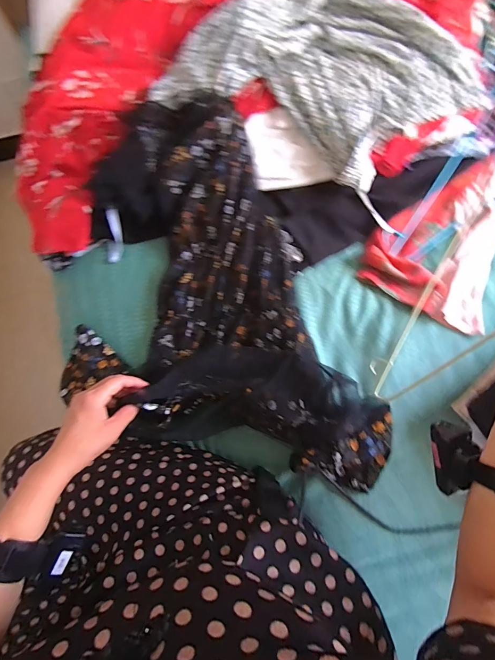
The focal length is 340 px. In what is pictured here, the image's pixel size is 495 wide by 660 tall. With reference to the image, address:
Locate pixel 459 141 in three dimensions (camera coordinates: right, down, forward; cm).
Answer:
(39.9, -35.5, 63.2)

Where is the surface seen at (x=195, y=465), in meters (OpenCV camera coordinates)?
(-0.076, 0.200, 0.510)

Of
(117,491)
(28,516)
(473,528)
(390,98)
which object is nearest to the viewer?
(473,528)

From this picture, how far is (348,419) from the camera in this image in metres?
0.497

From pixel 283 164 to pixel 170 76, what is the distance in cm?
28.1

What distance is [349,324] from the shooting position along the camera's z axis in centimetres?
58.5

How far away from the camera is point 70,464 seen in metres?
0.388

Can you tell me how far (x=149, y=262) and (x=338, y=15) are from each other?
0.599 meters

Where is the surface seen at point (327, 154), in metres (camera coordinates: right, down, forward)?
(0.145, -0.321, 0.615)

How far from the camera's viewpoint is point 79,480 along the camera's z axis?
1.632 ft

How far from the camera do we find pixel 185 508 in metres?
0.455

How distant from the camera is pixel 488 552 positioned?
0.960 feet

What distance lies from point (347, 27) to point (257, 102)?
0.736 feet

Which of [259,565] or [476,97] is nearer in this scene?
[259,565]

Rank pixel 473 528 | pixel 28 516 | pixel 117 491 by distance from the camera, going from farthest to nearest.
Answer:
pixel 117 491 > pixel 28 516 > pixel 473 528

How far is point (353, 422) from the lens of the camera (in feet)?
1.629

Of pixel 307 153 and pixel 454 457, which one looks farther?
pixel 307 153

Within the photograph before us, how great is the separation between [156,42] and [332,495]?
0.922 meters

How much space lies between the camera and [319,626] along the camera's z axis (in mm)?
217

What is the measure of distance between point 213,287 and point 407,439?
392 millimetres

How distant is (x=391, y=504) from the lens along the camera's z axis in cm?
50.0

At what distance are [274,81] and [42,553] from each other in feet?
2.604

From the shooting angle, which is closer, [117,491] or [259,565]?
[259,565]
